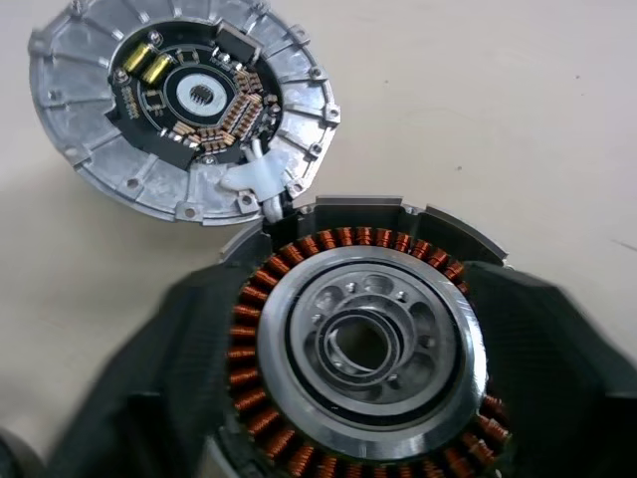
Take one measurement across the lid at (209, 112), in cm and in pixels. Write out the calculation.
Real size ≈ 8.4 cm
Edges: (38, 112), (339, 112)
Size in the image = 339 - 38 = 301 px
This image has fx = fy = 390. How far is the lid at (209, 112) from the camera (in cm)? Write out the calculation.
Distance from the camera = focal length * real size / size in the image = 390 * 8.4 / 301 = 10.9 cm
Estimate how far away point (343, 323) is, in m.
0.102
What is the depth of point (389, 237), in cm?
11.9
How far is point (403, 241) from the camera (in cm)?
11.8
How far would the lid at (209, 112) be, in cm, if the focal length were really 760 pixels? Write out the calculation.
Distance from the camera = focal length * real size / size in the image = 760 * 8.4 / 301 = 21.2 cm
